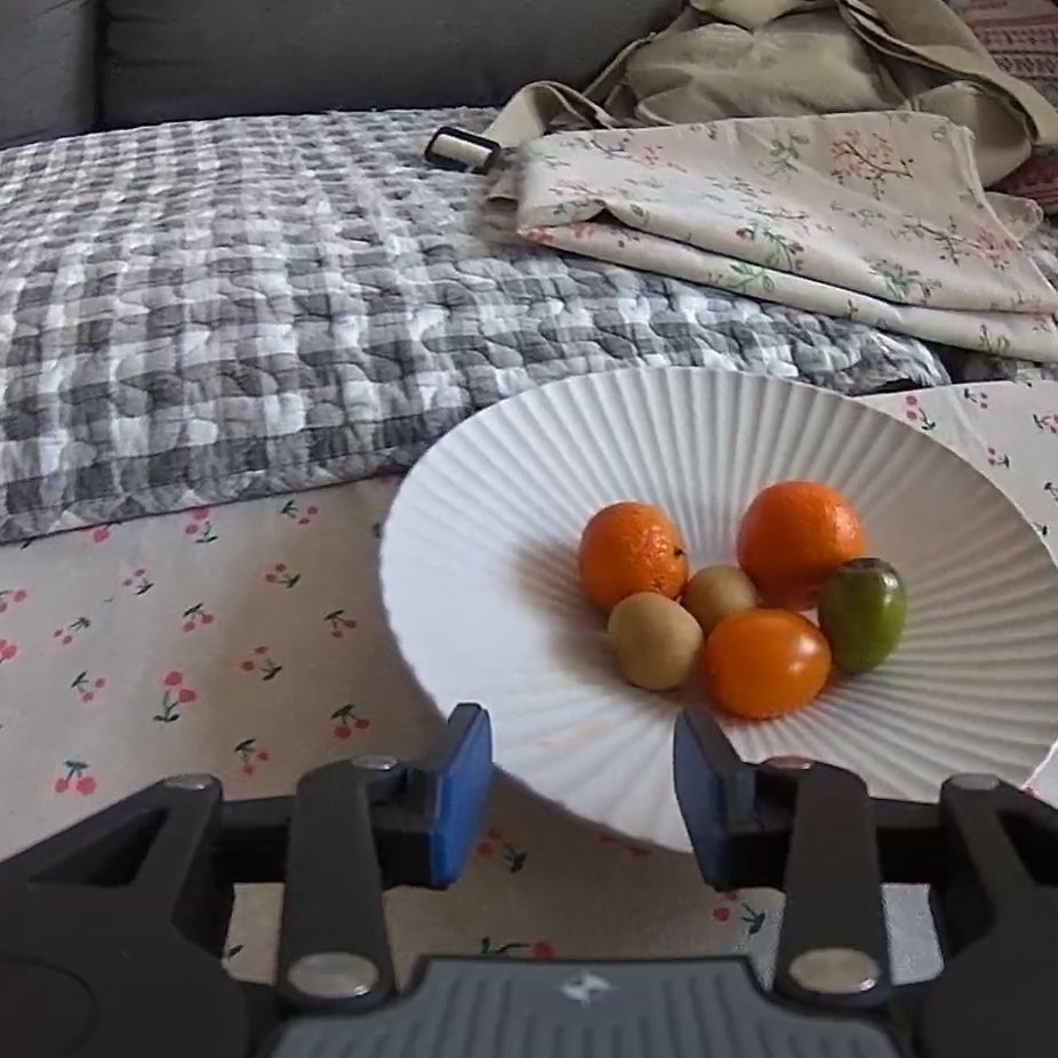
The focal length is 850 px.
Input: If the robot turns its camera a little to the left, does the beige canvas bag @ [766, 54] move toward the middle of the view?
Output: no
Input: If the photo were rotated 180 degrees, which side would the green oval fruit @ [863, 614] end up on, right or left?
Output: left
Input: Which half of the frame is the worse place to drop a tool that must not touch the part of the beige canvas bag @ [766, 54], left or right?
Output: right
